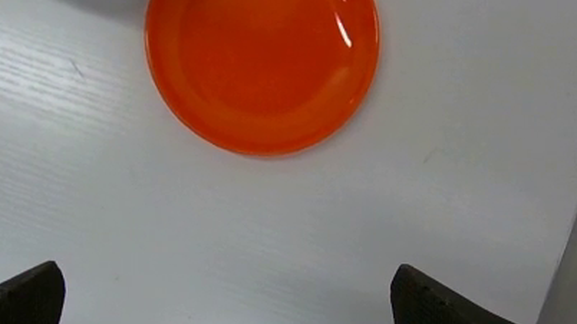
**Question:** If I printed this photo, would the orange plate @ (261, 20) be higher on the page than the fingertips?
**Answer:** Yes

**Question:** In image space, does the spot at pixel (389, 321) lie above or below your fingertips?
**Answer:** Below

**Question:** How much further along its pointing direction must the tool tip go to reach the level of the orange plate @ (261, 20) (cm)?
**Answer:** 24.6 centimetres

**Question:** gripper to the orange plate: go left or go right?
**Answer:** Right

